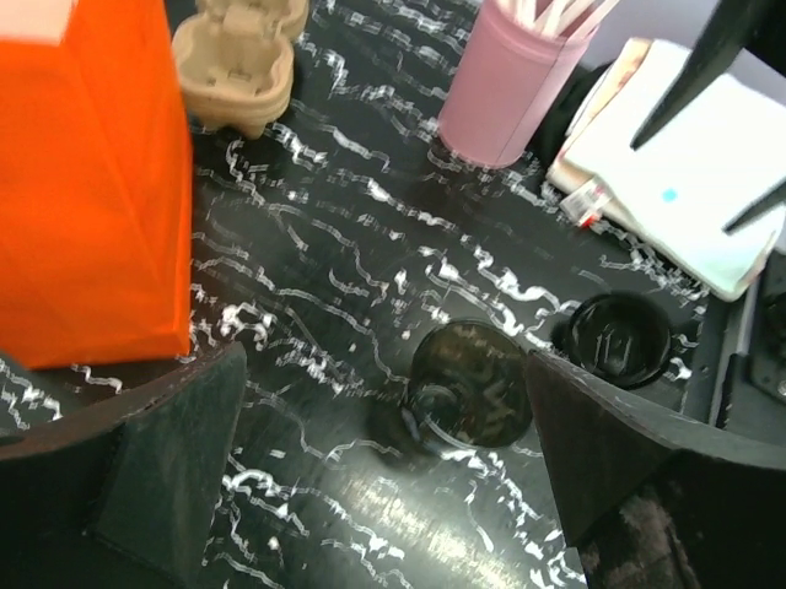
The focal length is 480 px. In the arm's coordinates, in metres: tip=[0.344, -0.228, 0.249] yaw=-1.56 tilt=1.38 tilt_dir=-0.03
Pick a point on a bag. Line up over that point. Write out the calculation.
Bag: pixel (96, 141)
Where the gripper would land: (327, 479)
Gap right in the picture: about -0.109 m
Gap up in the picture: about 0.079 m
Picture right, in the arm's axes = (cos(yaw), sin(yaw)) = (cos(-1.56), sin(-1.56)) = (0.011, -1.000)
Picture up, in the arm's axes = (-sin(yaw), cos(yaw)) = (1.000, 0.011)
Move = gap right * picture right + gap up * picture up = -0.109 * (0.011, -1.000) + 0.079 * (1.000, 0.011) = (0.078, 0.110) m
Target = tip + move = (0.344, -0.228) + (0.078, 0.110) = (0.422, -0.118) m
Length of the move = sqrt(0.078^2 + 0.110^2) = 0.135 m
Lined up before the move (within 0.02 m)? 0.135 >= 0.02, so no
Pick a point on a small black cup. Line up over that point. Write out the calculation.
Small black cup: pixel (464, 399)
Where the gripper would land: (327, 479)
Gap right in the picture: about 0.107 m
Gap up in the picture: about 0.064 m
Picture right, in the arm's axes = (cos(yaw), sin(yaw)) = (cos(-1.56), sin(-1.56)) = (0.011, -1.000)
Picture up, in the arm's axes = (-sin(yaw), cos(yaw)) = (1.000, 0.011)
Move = gap right * picture right + gap up * picture up = 0.107 * (0.011, -1.000) + 0.064 * (1.000, 0.011) = (0.065, -0.106) m
Target = tip + move = (0.344, -0.228) + (0.065, -0.106) = (0.409, -0.334) m
Length of the move = sqrt(0.065^2 + (-0.106)^2) = 0.124 m
Lined up before the move (within 0.02 m)? 0.124 >= 0.02, so no
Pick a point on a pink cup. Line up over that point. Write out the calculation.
Pink cup: pixel (513, 70)
Where the gripper would land: (327, 479)
Gap right in the picture: about 0.133 m
Gap up in the picture: about 0.335 m
Picture right, in the arm's axes = (cos(yaw), sin(yaw)) = (cos(-1.56), sin(-1.56)) = (0.011, -1.000)
Picture up, in the arm's axes = (-sin(yaw), cos(yaw)) = (1.000, 0.011)
Move = gap right * picture right + gap up * picture up = 0.133 * (0.011, -1.000) + 0.335 * (1.000, 0.011) = (0.336, -0.129) m
Target = tip + move = (0.344, -0.228) + (0.336, -0.129) = (0.680, -0.357) m
Length of the move = sqrt(0.336^2 + (-0.129)^2) = 0.360 m
Lined up before the move (within 0.02 m)? 0.360 >= 0.02, so no
